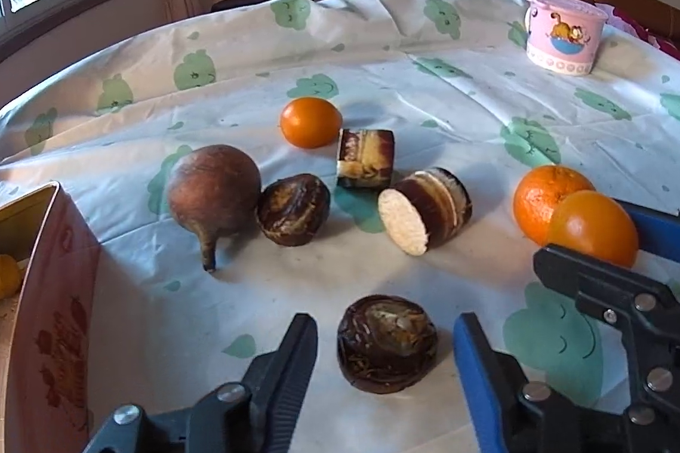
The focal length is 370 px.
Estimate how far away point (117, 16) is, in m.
1.188
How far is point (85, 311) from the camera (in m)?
0.131
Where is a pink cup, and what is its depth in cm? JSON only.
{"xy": [563, 25], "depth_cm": 31.8}
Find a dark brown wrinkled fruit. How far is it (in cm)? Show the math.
Position in the image: (387, 340)
Opposite edges: (337, 344), (436, 344)
Span in the image = 436 - 337 = 99 px
Actual span: about 3.3 cm
Depth = focal length * actual span / span in the image = 370 * 3.3 / 99 = 12.3 cm
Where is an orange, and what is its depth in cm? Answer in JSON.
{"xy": [543, 187], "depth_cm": 15.7}
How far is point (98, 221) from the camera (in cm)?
17.9
